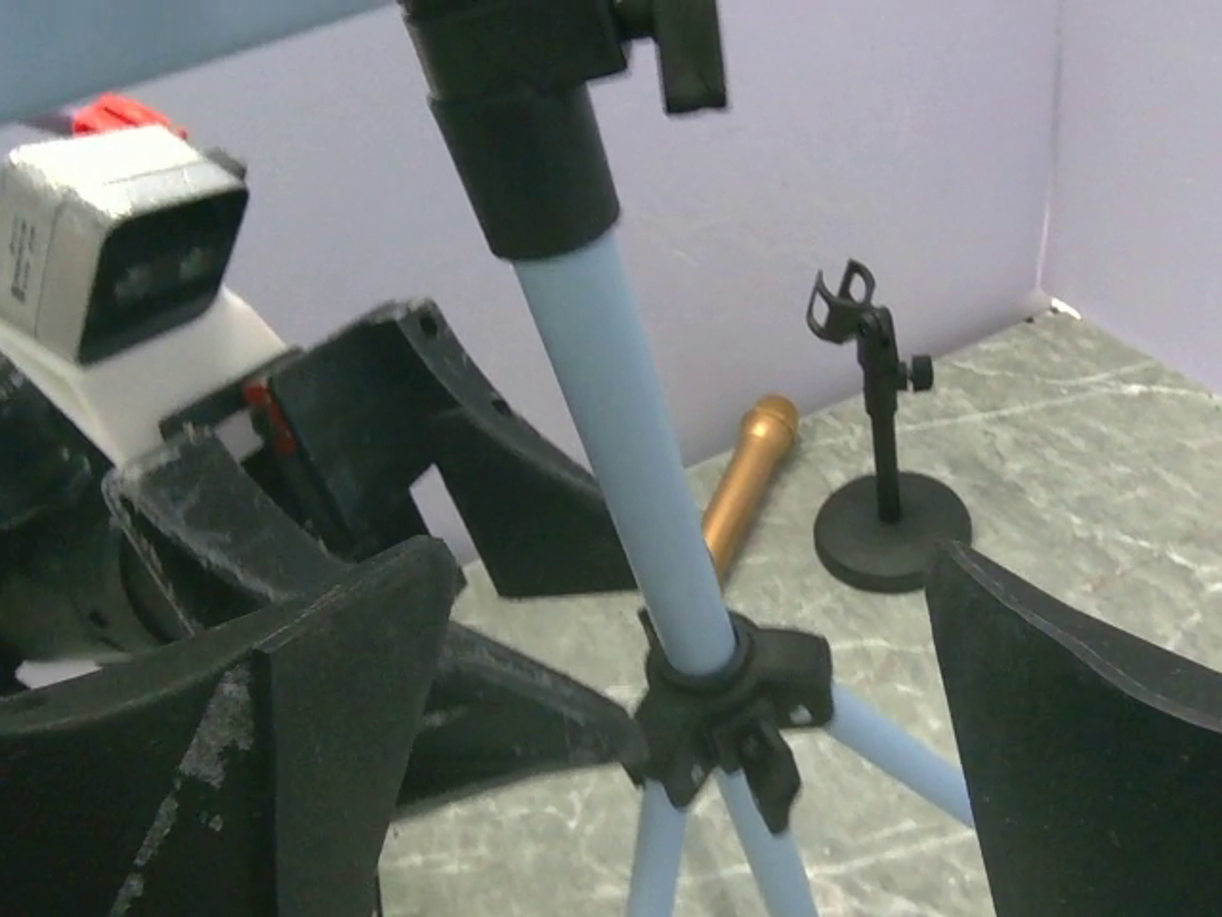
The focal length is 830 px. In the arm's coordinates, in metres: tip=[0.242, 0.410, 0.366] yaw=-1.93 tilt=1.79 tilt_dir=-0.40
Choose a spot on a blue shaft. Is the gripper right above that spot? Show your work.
Blue shaft: at (573, 285)
Going straight down, the gripper lands: below the picture
Offset right in the picture ≈ -0.011 m
Offset up in the picture ≈ 0.026 m
Picture right, in the arm's axes = (cos(yaw), sin(yaw)) = (cos(-1.93), sin(-1.93)) = (-0.352, -0.936)
Picture up, in the arm's axes = (-sin(yaw), cos(yaw)) = (0.936, -0.352)
Move = offset right · picture right + offset up · picture up = -0.011 · (-0.352, -0.936) + 0.026 · (0.936, -0.352) = (0.028, 0.001) m
Goal = tip + move = (0.242, 0.410) + (0.028, 0.001) = (0.270, 0.411) m
Length of the move = √(0.028² + 0.001²) = 0.028 m
Lined up (within 0.02 m)? 0.028 ≥ 0.02, so no
